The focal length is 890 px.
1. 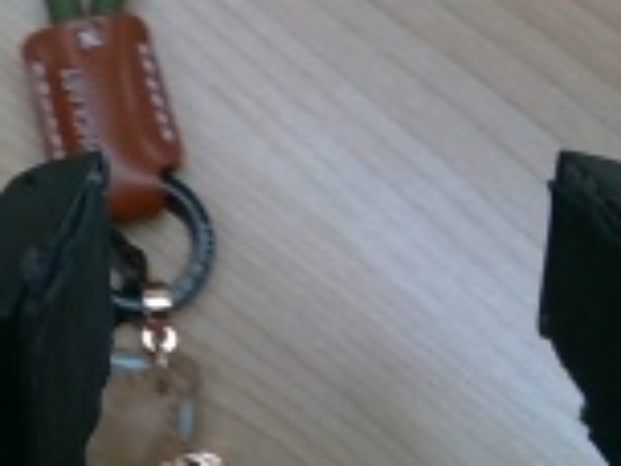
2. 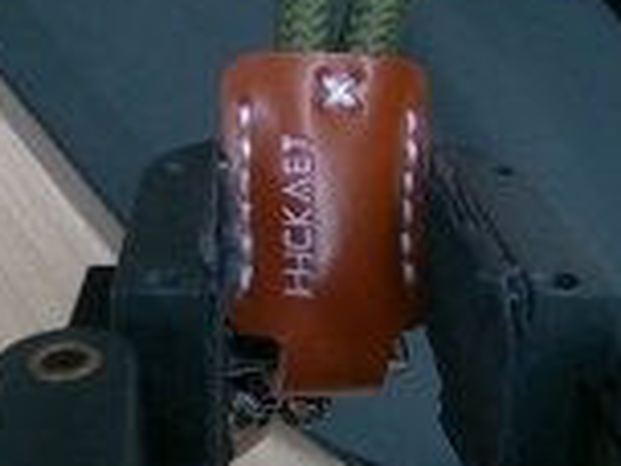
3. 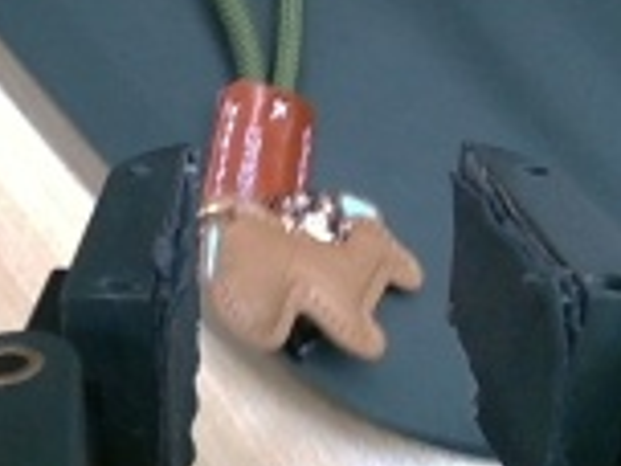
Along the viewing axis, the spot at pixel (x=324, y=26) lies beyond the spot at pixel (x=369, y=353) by 3.4 cm.
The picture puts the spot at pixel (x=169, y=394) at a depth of 7.7 cm.
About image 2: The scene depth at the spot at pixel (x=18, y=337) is 23.3 cm.
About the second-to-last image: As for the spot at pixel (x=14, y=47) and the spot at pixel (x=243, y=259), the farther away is the spot at pixel (x=14, y=47).
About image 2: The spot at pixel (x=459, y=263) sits 9.1 cm from the camera.
